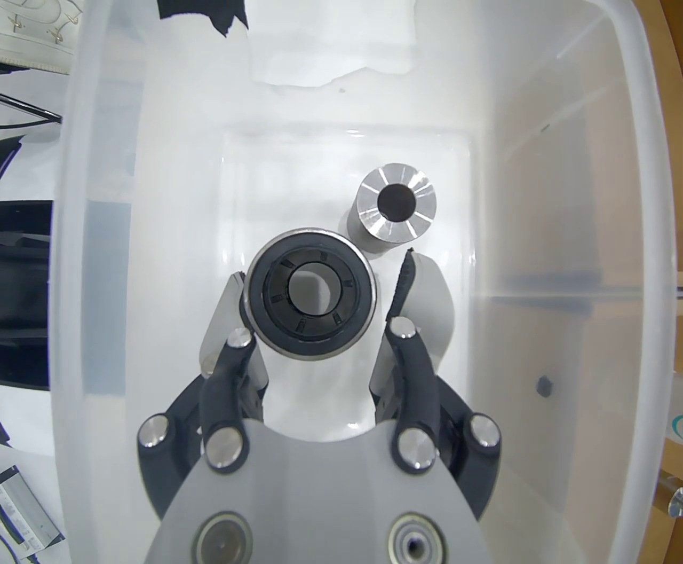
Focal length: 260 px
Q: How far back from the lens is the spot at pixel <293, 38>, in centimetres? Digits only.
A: 17.0
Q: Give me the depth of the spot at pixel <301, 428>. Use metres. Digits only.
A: 0.164
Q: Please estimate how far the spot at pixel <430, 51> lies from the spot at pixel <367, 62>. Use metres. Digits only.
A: 0.047
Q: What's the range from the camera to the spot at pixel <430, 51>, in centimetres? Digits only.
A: 17.3
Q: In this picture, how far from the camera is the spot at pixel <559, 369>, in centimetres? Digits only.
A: 10.7
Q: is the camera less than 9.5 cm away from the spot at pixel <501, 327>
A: no
